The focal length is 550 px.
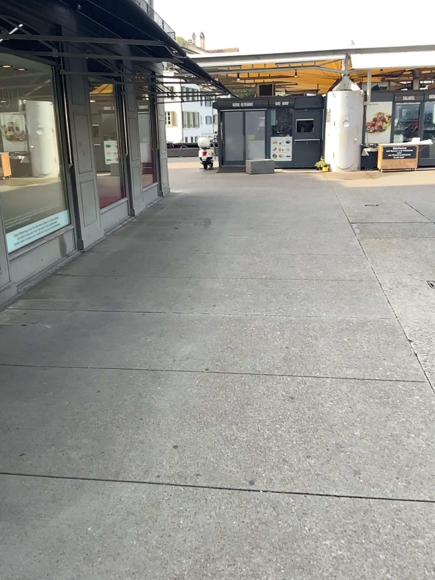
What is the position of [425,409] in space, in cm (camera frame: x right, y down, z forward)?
(110, 63, 292)

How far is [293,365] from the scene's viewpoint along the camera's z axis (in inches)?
139

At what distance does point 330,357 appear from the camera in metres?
3.62

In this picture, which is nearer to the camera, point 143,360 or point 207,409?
point 207,409

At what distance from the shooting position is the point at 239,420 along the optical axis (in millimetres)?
2880

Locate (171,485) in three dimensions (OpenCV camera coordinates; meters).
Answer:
(-0.19, 0.83, 2.37)

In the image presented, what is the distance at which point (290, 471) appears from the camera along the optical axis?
244 centimetres

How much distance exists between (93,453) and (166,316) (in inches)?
76.6

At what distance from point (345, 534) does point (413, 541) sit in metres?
0.24

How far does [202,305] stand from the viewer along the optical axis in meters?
4.68

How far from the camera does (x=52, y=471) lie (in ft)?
8.09

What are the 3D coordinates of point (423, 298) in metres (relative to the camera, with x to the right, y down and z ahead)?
(1.79, 0.07, 4.81)

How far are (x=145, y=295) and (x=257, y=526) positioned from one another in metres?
3.11

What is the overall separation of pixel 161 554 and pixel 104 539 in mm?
233

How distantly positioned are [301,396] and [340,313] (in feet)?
4.86

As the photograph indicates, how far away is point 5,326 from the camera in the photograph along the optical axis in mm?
4342

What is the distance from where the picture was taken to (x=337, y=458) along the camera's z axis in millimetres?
2529

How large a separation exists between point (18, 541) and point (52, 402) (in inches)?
43.4

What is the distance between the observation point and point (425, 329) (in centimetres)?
408
